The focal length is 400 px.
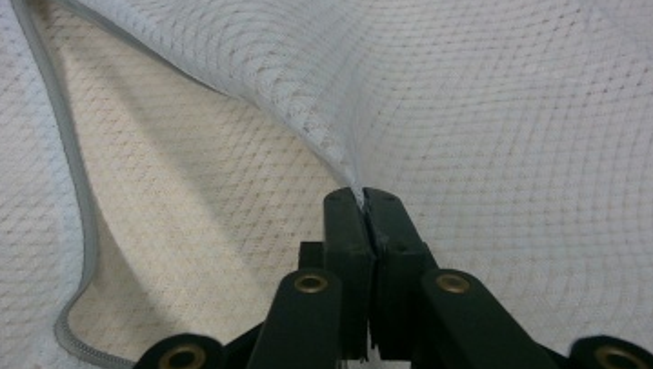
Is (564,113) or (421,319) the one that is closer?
(421,319)

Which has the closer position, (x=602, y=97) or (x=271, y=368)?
(x=271, y=368)

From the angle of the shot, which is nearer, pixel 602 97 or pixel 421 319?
pixel 421 319

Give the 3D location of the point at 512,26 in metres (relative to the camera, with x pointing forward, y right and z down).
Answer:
(0.211, 0.098, -0.084)

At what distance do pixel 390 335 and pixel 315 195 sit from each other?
93mm

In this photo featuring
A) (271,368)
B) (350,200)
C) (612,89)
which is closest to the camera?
(271,368)

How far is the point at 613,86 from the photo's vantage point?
19.8 cm

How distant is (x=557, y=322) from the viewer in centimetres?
16.3

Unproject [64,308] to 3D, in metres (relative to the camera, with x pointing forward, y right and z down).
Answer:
(0.152, -0.103, 0.049)

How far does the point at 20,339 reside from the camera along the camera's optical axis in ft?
0.482

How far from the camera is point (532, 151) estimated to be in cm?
19.2

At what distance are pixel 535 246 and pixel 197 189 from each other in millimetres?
152

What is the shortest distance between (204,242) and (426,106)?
12.4 cm

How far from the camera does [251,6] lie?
0.165 m

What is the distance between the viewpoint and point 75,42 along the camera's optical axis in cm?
19.9

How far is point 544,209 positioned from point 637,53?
9.5 centimetres

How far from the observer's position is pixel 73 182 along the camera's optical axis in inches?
6.73

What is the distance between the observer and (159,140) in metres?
0.180

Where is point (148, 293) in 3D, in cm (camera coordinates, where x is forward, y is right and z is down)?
(15.5, -7.1, 4.3)

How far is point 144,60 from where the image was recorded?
7.65 inches

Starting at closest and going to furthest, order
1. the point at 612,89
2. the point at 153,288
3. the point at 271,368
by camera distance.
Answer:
the point at 271,368 < the point at 153,288 < the point at 612,89

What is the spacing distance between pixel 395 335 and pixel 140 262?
0.393ft

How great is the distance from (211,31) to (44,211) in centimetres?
10.4
